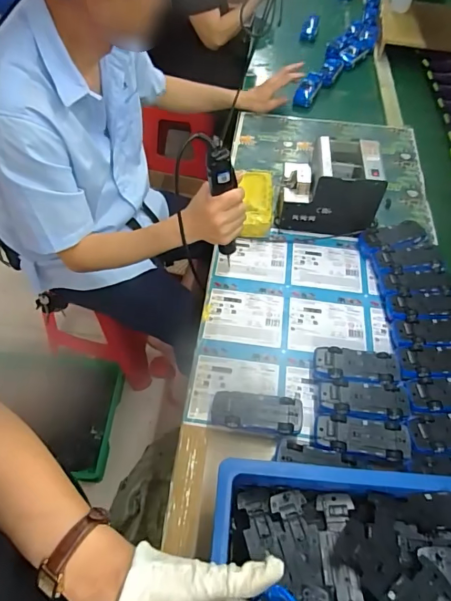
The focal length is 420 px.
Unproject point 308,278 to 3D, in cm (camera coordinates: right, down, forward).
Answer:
(15.8, -4.2, 78.6)

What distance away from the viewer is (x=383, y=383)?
0.62 meters

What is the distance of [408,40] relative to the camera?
128.7 cm

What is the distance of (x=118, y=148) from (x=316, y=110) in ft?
1.89

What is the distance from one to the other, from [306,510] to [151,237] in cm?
49.1

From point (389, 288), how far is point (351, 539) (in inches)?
16.99

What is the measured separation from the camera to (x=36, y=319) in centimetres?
156.0

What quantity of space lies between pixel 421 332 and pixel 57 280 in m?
0.76

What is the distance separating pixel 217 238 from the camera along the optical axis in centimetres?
68.7

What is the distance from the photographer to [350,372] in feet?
2.07

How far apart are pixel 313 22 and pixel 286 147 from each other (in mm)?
616

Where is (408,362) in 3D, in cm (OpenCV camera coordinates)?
(28.6, 9.7, 64.9)

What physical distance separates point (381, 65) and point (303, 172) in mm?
720

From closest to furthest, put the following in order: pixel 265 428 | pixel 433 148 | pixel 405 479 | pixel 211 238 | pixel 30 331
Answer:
pixel 405 479 → pixel 265 428 → pixel 211 238 → pixel 433 148 → pixel 30 331

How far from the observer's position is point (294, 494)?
19.62 inches

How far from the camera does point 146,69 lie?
906 millimetres

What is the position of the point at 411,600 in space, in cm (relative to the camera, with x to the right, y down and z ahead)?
(18.9, 30.5, 42.3)

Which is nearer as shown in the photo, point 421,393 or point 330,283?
point 421,393

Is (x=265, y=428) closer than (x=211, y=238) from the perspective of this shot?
Yes

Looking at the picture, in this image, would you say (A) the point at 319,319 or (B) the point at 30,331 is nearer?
(A) the point at 319,319

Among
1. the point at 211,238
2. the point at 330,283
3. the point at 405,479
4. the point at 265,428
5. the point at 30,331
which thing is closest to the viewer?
the point at 405,479

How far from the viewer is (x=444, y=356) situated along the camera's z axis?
0.65 meters

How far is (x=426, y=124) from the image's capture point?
111.0cm
